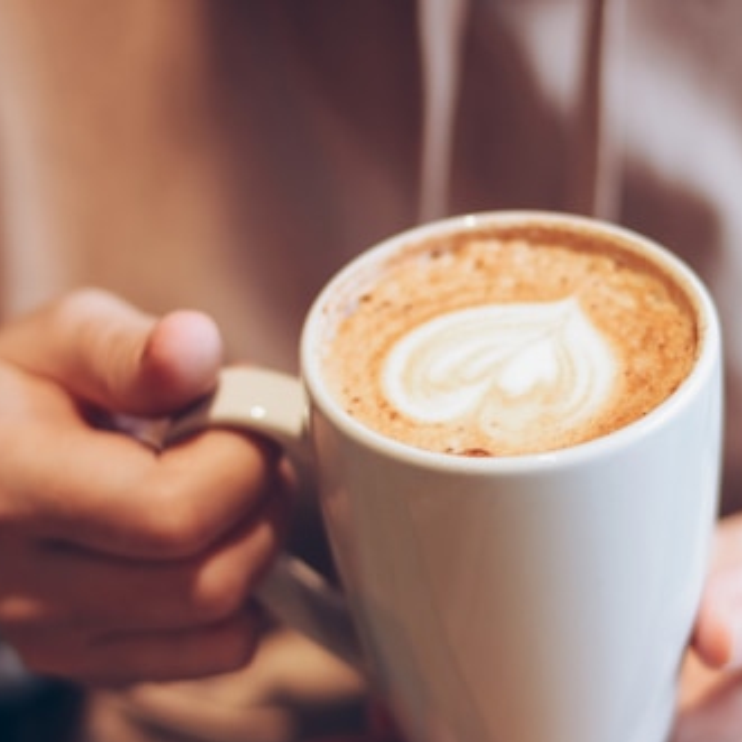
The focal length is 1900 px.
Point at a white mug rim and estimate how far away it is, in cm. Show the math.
Position in the image: (527, 458)
Edge pixels: (299, 364), (716, 328)
Apparent size = √((716 - 299)² + (364 - 328)²) = 419 px
Real size ≈ 8.5 cm
Depth = focal length · real size / apparent size = 1900 · 8.5 / 419 = 38.5 cm
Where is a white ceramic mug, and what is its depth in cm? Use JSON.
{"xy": [509, 572], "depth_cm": 38.1}
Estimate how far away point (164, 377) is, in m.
0.41
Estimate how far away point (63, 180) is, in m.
0.53
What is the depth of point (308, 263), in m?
0.52
